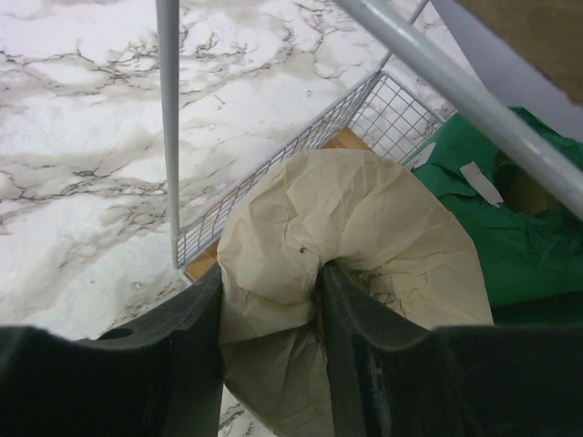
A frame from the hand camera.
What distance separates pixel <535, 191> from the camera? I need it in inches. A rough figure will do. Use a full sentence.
The distance from the camera to pixel <535, 191> is 8 inches.
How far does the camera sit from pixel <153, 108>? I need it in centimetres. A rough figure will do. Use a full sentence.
The camera is separated from pixel <153, 108> by 29 centimetres.
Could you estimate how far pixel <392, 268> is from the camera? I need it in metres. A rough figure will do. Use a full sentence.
Pixel <392, 268> sits 0.14 metres from the camera.
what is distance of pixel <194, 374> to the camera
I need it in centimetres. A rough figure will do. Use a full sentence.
In camera coordinates, pixel <194, 374> has a depth of 8 centimetres.
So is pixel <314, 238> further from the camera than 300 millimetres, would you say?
No
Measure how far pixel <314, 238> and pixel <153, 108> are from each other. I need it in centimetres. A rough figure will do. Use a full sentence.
The estimated distance from pixel <153, 108> to pixel <314, 238> is 23 centimetres.
